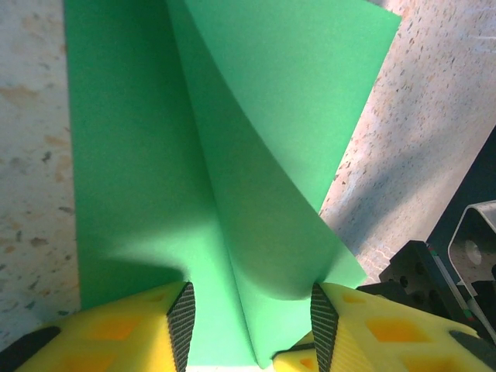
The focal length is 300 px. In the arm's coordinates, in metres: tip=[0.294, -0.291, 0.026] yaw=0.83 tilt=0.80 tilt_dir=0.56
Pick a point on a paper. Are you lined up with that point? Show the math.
Paper: pixel (124, 155)
Going straight down, the gripper lands at: (222, 269)
Error right in the image ≈ -0.020 m
Error up in the image ≈ 0.053 m
Image right, in the arm's axes = (cos(yaw), sin(yaw)) = (cos(0.83), sin(0.83)) = (0.675, 0.738)
Image up, in the arm's axes = (-sin(yaw), cos(yaw)) = (-0.738, 0.675)
Move = error right × image right + error up × image up = -0.020 × (0.675, 0.738) + 0.053 × (-0.738, 0.675) = (-0.053, 0.021) m
New position = tip + move = (0.294, -0.291) + (-0.053, 0.021) = (0.241, -0.270) m
Length of the move = √((-0.053)² + 0.021²) = 0.057 m
Lined up (within 0.02 m)? 0.057 ≥ 0.02, so no
